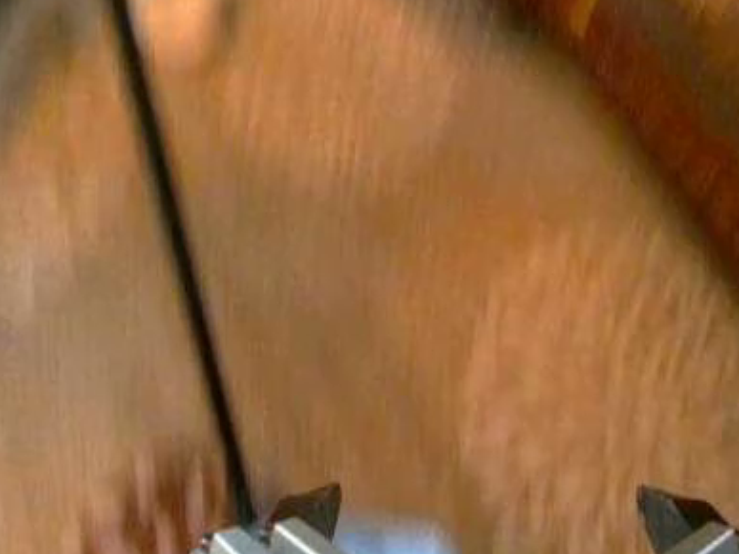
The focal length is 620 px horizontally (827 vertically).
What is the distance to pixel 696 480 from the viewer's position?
2.189 feet

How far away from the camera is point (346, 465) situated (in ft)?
2.20

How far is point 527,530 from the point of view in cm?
63.9

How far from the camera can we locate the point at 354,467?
0.67 m

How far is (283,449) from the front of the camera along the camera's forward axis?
67.5 centimetres
